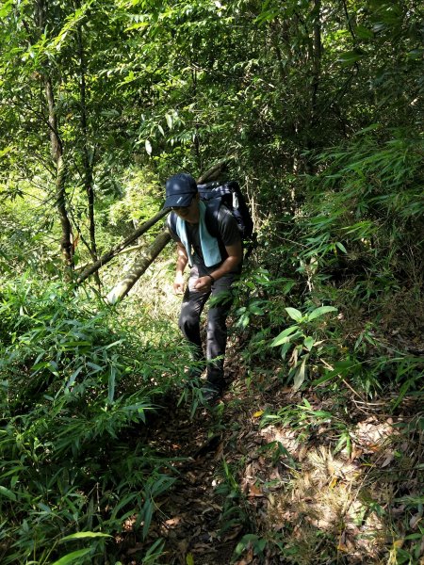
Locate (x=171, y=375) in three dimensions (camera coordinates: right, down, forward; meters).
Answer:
(-0.28, 0.65, 2.96)

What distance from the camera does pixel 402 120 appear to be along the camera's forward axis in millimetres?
3320

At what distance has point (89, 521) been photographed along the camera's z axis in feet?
6.58

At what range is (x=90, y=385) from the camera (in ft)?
8.07

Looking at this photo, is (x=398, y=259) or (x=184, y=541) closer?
(x=184, y=541)

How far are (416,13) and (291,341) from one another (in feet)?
7.47

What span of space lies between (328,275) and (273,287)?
57 cm

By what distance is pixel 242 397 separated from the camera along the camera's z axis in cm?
337

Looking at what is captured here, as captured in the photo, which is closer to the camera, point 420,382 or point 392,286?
point 420,382

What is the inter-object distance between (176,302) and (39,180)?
286 cm

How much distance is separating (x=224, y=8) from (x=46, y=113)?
2.16m

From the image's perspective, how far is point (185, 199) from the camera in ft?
10.3

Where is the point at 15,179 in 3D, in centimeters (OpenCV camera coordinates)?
(-233, -122, 498)

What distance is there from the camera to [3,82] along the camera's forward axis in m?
3.76

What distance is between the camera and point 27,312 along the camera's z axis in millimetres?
2867

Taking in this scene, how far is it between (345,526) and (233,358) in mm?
1951

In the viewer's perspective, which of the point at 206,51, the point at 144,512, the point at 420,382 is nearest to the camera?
the point at 144,512

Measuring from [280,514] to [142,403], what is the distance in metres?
1.01

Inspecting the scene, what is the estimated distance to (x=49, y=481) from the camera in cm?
215

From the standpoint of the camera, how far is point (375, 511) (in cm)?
213

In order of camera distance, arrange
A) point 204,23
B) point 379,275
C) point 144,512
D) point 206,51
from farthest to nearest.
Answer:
1. point 206,51
2. point 204,23
3. point 379,275
4. point 144,512

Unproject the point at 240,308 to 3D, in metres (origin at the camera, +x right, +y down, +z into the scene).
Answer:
(0.24, 0.22, 3.53)

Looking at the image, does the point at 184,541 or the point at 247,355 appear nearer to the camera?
the point at 184,541
